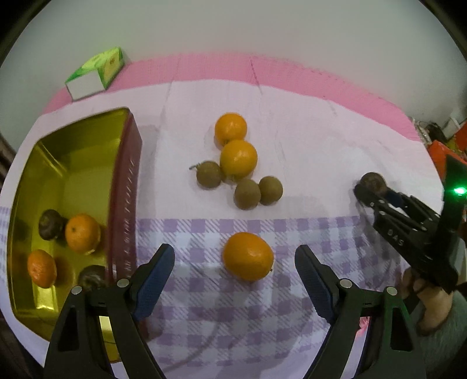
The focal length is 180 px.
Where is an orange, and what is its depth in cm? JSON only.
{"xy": [248, 256], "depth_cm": 12.1}
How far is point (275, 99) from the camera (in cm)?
25.8
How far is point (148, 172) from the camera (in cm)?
17.5
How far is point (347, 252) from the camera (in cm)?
16.2
